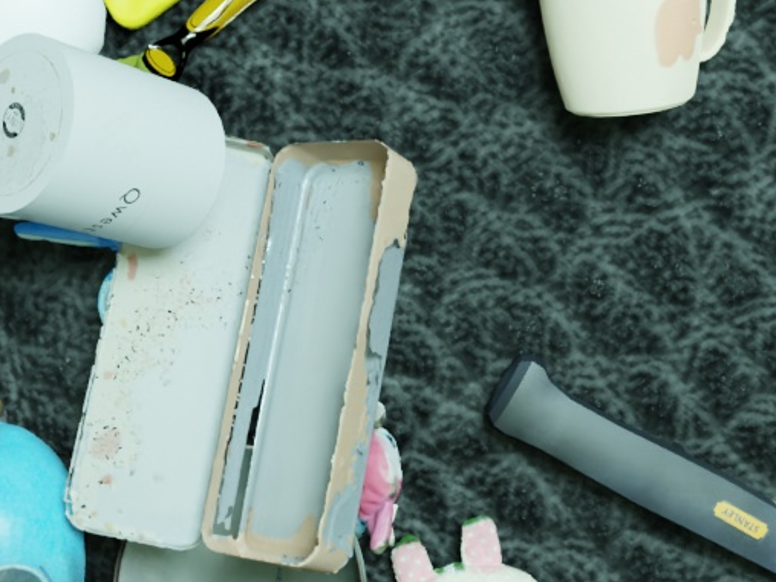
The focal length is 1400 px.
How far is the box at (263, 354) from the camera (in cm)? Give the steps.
Edge pixels: (304, 142), (235, 558)
Physical size ≈ 21.3 cm
Size in the image = √((304 − 235)² + (558 − 142)²) = 422 px
Depth = focal length × physical size ÷ size in the image = 1400 × 21.3 ÷ 422 = 70.7 cm
